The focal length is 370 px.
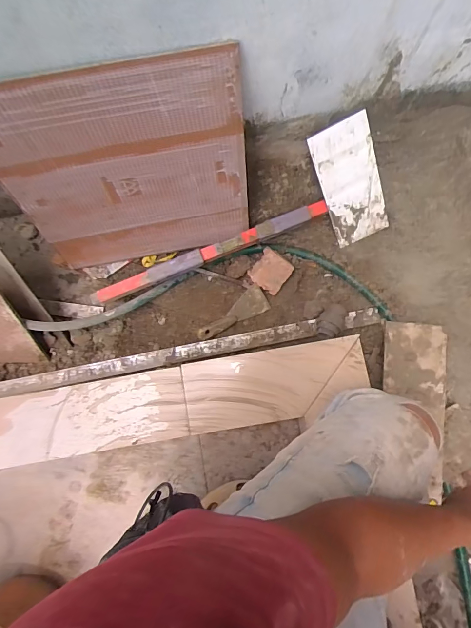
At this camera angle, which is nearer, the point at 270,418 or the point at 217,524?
the point at 217,524

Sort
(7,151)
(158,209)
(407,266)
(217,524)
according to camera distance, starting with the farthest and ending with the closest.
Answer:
(407,266)
(158,209)
(7,151)
(217,524)

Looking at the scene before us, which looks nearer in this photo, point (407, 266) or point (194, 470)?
point (194, 470)

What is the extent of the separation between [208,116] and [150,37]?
12.9cm

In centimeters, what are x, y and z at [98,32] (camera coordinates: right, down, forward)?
(-16.1, -33.1, 43.5)

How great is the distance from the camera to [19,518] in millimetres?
726

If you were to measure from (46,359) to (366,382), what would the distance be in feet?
2.122

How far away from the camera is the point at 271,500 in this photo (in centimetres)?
44.1

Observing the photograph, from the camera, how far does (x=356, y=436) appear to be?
1.545 feet

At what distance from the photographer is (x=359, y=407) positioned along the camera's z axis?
528 millimetres

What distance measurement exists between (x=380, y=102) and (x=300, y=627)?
0.714 m

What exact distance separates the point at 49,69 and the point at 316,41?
353mm

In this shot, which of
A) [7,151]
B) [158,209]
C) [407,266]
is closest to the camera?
[7,151]

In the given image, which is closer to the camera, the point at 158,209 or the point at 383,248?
the point at 158,209

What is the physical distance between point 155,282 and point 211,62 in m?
0.412

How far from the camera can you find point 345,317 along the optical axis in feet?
2.547

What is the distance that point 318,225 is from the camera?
797mm

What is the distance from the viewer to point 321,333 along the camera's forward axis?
2.452 feet

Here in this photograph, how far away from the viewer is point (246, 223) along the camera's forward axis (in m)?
0.770

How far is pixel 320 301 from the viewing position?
2.601ft

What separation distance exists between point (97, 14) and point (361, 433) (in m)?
0.586

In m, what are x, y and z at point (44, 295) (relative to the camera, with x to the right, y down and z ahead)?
(-0.427, -0.041, 0.827)

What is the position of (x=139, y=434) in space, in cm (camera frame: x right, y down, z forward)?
(-16.2, 20.4, 62.5)
